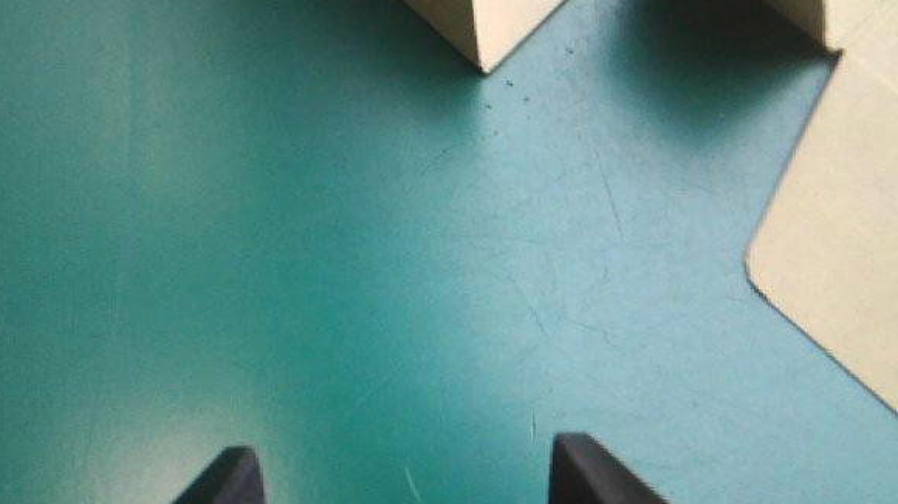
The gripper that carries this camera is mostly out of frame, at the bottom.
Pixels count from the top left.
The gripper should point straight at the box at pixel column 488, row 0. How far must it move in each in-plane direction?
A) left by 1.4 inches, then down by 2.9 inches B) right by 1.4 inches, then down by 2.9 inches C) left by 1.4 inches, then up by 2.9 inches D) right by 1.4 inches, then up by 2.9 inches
D) right by 1.4 inches, then up by 2.9 inches
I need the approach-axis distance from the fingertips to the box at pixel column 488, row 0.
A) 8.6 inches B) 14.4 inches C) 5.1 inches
A) 8.6 inches
